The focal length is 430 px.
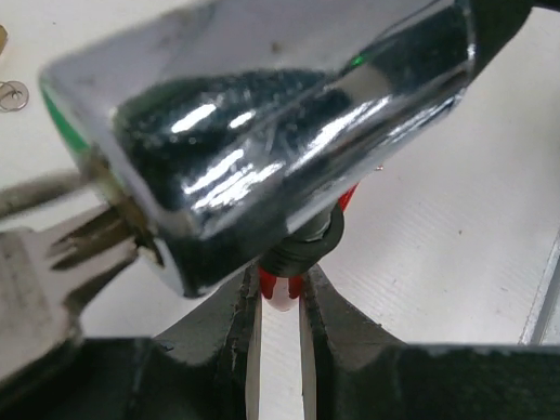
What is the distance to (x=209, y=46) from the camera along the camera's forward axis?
53 millimetres

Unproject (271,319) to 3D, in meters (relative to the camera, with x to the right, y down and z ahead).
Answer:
(-0.006, 0.071, 0.275)

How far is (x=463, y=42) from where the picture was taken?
61 millimetres

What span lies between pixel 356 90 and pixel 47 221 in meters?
0.250

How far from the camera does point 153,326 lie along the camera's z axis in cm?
25.8

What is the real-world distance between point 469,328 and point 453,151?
5.39 inches

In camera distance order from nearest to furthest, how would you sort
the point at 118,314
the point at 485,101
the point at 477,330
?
1. the point at 118,314
2. the point at 477,330
3. the point at 485,101

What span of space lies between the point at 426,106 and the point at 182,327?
0.061m

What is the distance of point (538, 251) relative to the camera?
0.335 meters

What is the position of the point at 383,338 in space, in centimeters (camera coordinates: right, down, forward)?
(1.9, 2.4, 7.9)

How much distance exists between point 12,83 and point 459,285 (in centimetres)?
33.4

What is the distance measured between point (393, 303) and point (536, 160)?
18.3cm

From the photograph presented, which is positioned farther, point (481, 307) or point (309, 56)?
point (481, 307)

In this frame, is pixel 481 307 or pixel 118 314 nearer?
pixel 118 314

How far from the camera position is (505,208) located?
33.6 centimetres

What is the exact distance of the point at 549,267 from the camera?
1.099 ft

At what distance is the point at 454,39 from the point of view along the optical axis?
6.1cm

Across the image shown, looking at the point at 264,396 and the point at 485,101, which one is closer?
the point at 264,396

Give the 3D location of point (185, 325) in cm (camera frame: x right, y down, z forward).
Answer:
(-1.9, 2.3, 8.6)

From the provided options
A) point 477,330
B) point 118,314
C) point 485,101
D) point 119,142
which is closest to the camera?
point 119,142

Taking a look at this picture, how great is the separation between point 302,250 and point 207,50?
0.164ft

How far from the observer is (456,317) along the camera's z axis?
306 millimetres

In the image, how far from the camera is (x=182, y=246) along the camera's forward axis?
0.170ft
